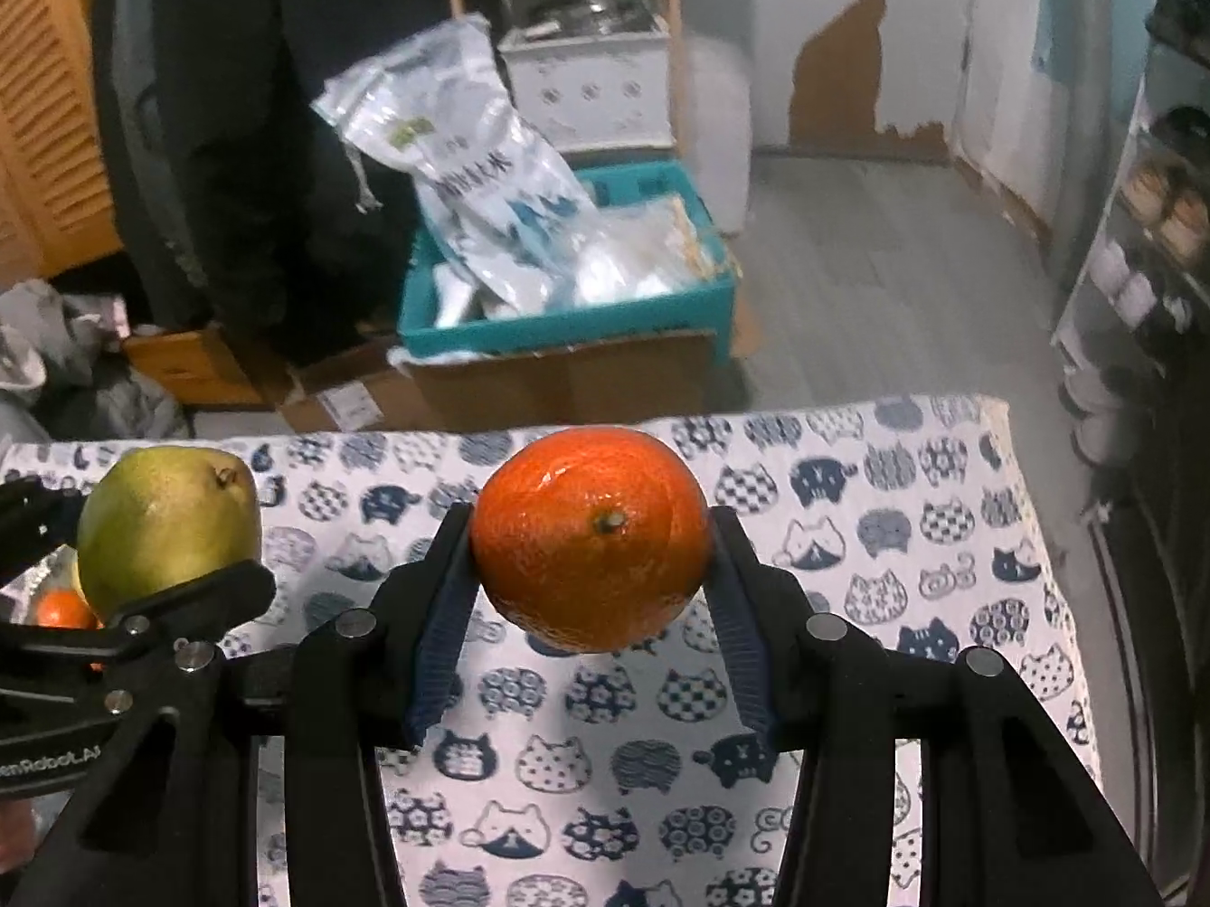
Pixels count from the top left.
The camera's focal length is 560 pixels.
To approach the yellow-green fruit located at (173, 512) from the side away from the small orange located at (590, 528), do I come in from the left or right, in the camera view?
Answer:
left
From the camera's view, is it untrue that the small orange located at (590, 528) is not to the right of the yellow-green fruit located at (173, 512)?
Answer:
yes
